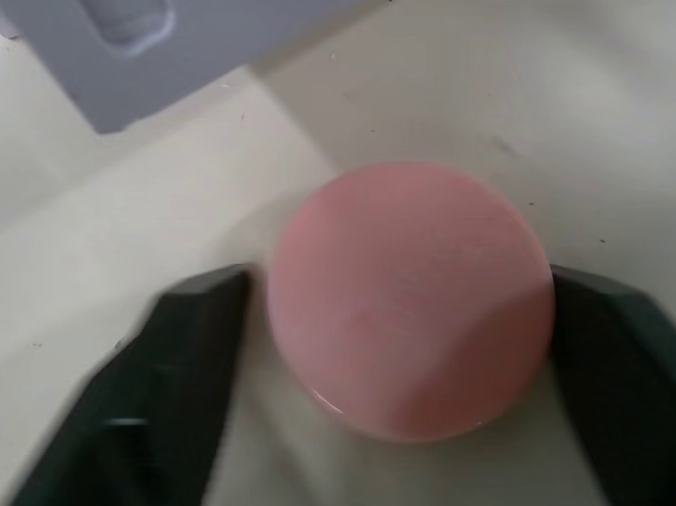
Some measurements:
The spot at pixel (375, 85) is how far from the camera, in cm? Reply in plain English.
Close to 12.0cm.
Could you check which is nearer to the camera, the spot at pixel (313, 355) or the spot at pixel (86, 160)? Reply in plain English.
the spot at pixel (313, 355)
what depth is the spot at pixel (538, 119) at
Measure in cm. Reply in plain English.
11.4cm or so.
